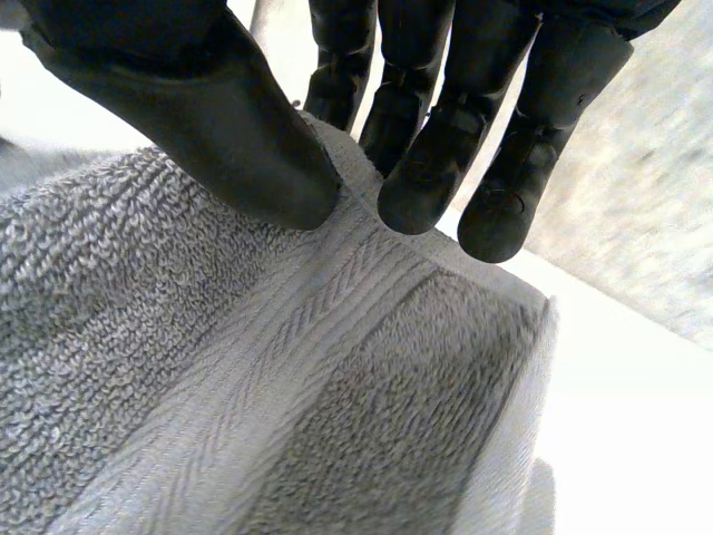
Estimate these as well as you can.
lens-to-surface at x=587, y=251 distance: 496 mm
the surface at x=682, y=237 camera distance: 439 mm
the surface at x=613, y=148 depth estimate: 467 mm
